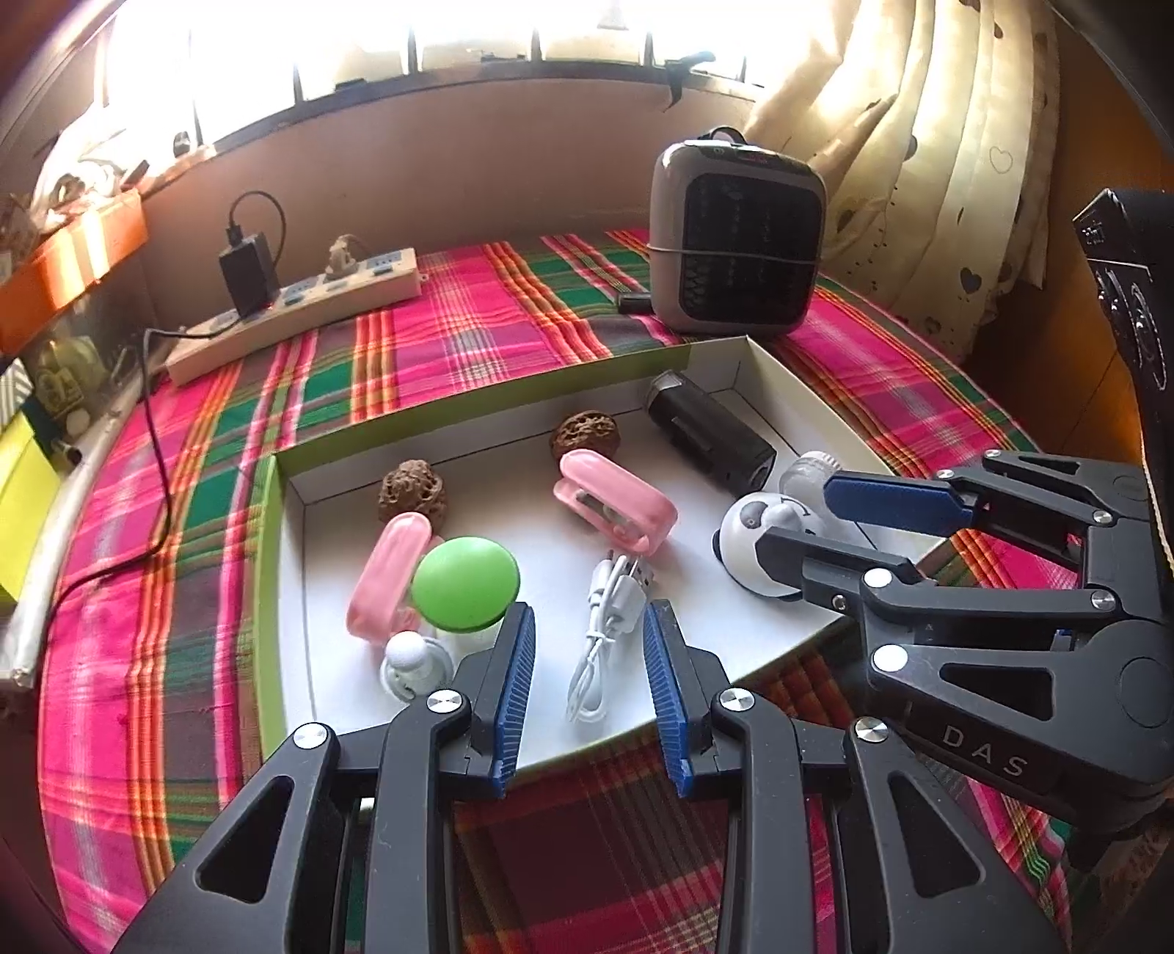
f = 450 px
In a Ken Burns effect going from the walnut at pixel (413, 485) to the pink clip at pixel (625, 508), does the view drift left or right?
Right
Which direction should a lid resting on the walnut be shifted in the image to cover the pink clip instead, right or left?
Right
